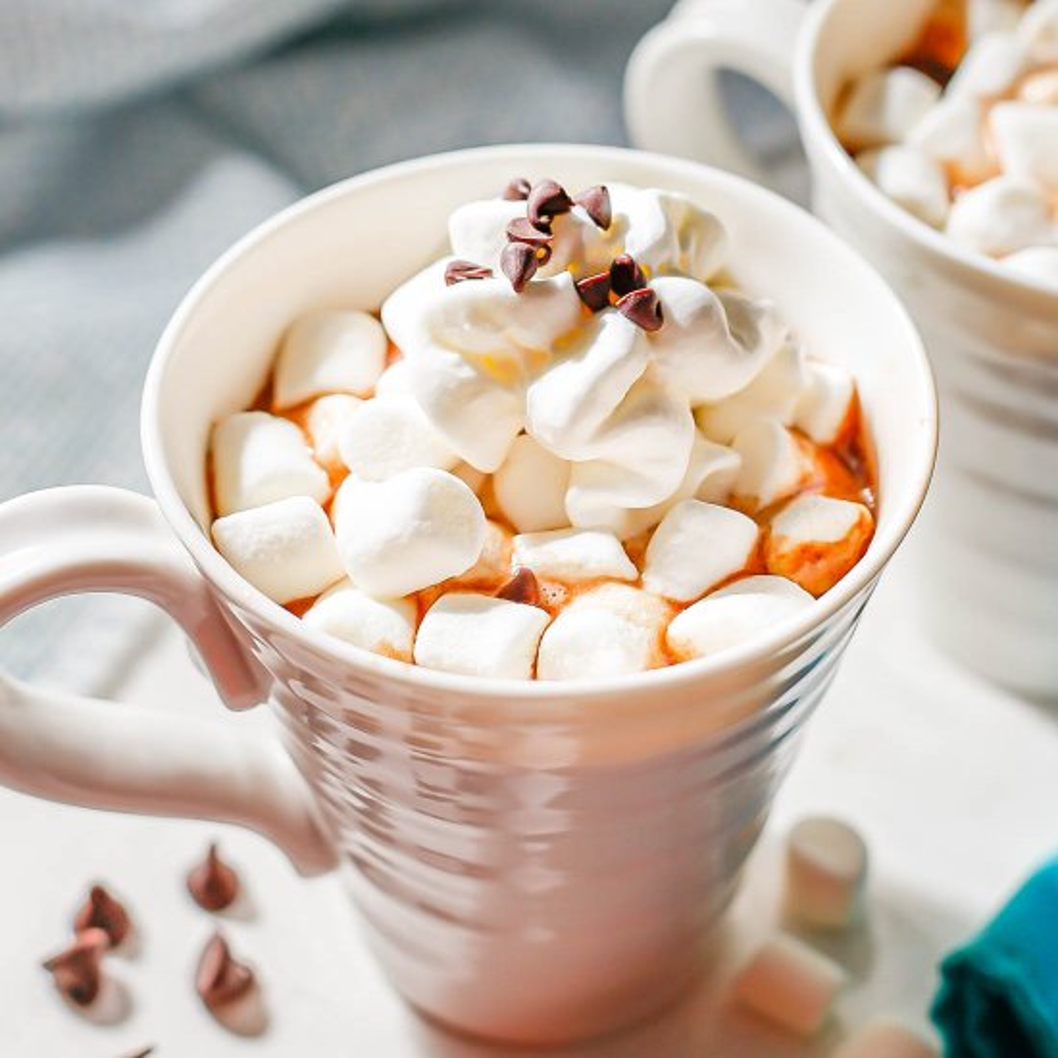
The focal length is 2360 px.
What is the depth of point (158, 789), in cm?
28.5
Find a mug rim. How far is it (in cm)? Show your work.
Location: (533, 685)
Edges: (141, 437), (926, 483)
Size in the image = sqrt((926 - 141)^2 + (483 - 437)^2) = 786 px
Real size ≈ 8.5 cm
Depth = focal length * real size / size in the image = 2360 * 8.5 / 786 = 25.5 cm
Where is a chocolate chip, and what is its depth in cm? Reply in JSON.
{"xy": [222, 976], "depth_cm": 32.6}
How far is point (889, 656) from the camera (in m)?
0.378
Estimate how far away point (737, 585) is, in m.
0.272
